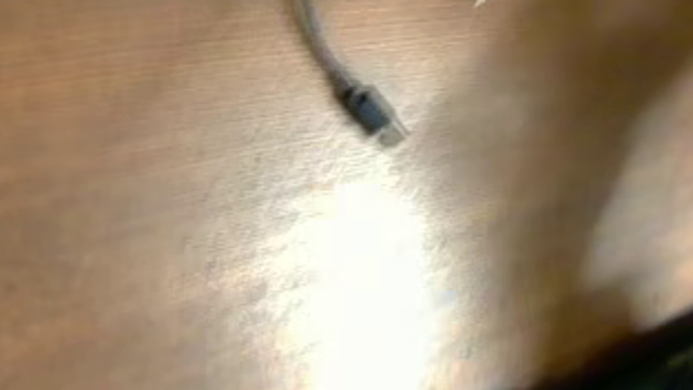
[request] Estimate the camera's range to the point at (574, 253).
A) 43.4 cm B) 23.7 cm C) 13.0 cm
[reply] A
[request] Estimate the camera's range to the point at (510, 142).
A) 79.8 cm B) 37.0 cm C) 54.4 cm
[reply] B
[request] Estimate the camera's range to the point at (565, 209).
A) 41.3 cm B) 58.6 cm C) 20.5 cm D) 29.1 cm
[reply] A
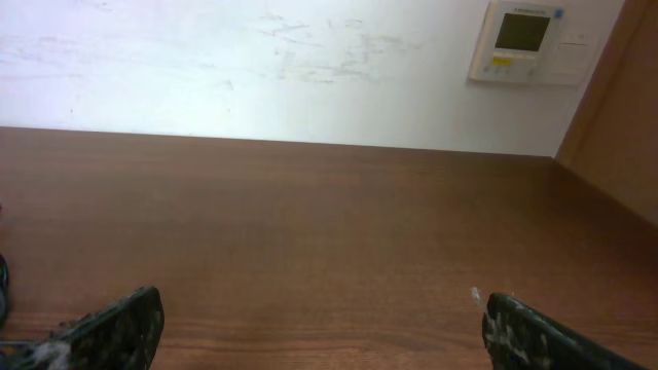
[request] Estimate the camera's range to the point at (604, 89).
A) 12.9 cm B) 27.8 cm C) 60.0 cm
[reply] C
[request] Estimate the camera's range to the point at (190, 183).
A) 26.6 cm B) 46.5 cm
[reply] B
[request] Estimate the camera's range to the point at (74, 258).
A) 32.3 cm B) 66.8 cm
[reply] A
